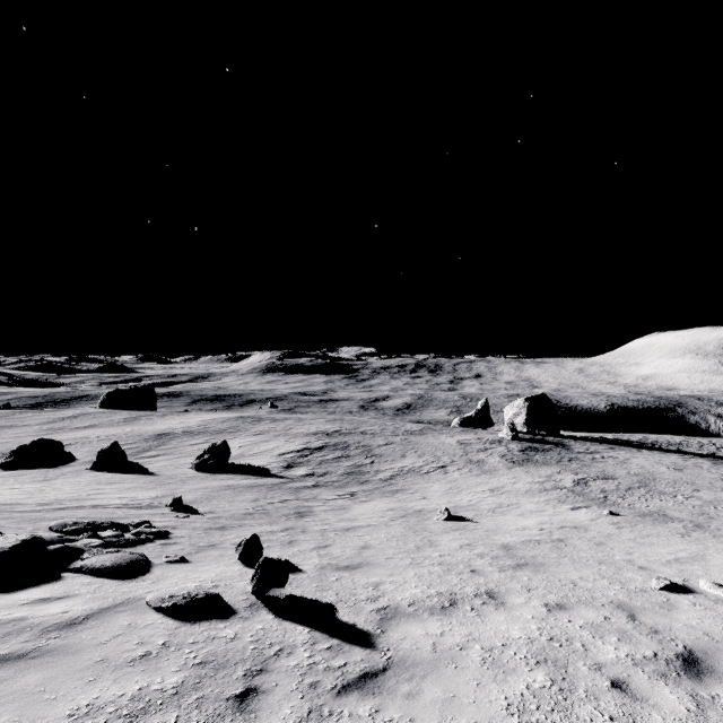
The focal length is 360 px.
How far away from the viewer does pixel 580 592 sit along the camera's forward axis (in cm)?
701

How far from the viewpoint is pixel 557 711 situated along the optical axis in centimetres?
368

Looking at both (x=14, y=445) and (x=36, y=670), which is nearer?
(x=36, y=670)

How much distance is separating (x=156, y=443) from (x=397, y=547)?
3948 cm

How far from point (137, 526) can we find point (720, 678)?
1301 cm

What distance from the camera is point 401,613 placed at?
593 centimetres

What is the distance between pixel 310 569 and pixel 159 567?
125 inches

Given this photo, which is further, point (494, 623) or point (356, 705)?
point (494, 623)

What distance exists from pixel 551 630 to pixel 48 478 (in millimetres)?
31402

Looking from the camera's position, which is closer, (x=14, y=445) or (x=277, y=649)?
(x=277, y=649)

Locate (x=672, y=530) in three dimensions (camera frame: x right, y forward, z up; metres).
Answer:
(10.47, 12.16, -5.68)

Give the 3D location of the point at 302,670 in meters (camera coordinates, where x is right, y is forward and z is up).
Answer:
(-0.70, 4.24, -3.62)

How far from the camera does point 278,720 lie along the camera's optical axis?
3424mm

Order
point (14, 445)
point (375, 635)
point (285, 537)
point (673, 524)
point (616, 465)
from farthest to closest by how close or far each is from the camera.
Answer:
point (14, 445) > point (616, 465) > point (673, 524) > point (285, 537) > point (375, 635)

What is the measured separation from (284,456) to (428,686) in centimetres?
2929

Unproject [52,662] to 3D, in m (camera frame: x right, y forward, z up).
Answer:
(-3.39, 3.96, -3.30)

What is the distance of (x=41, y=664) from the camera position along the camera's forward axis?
12.8 feet

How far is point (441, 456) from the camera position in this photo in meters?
31.7

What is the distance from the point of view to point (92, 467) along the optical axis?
1104 inches

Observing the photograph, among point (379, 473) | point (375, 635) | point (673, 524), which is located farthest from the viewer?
point (379, 473)

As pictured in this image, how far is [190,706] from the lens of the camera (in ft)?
11.5

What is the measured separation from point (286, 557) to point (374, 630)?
4193 mm

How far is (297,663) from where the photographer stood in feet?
14.3
